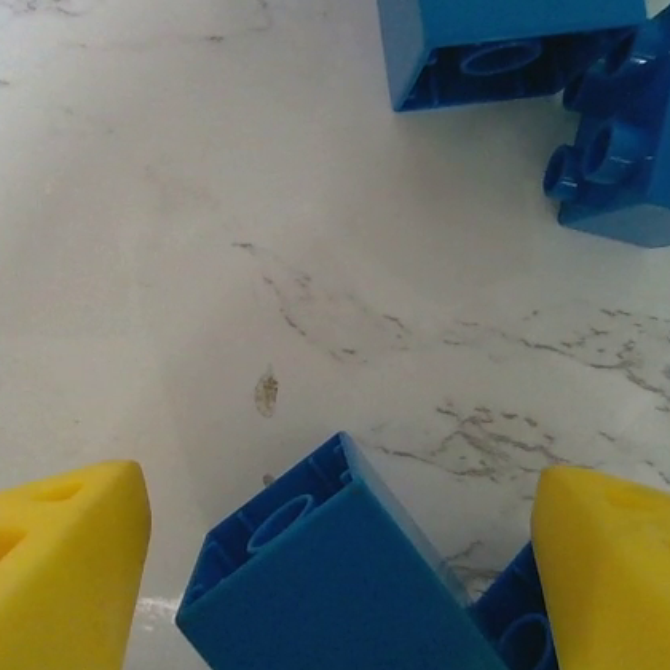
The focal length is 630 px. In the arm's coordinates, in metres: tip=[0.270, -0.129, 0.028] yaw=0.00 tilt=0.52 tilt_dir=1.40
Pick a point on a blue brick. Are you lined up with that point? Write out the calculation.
Blue brick: at (323, 592)
Where the gripper would land: (340, 495)
Offset right in the picture ~ -0.004 m
Offset up in the picture ~ -0.010 m
Picture right, in the arm's axes = (cos(yaw), sin(yaw)) = (cos(0.00), sin(0.00)) = (1.000, 0.000)
Picture up, in the arm's axes = (-sin(yaw), cos(yaw)) = (0.000, 1.000)
Move = offset right * picture right + offset up * picture up = -0.004 * (1.000, 0.000) + (-0.010) * (0.000, 1.000) = (-0.004, -0.010) m
Goal = tip + move = (0.270, -0.129) + (-0.004, -0.010) = (0.266, -0.139) m
Length of the move = sqrt((-0.004)**2 + (-0.010)**2) = 0.011 m
Lined up (within 0.02 m)? 0.011 < 0.02, so yes
